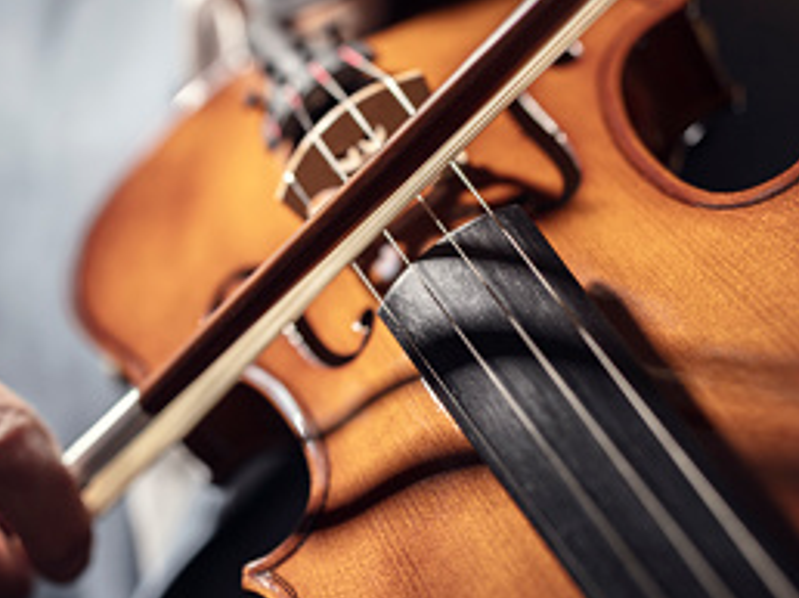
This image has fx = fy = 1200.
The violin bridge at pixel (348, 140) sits 25.4 cm from the camera.
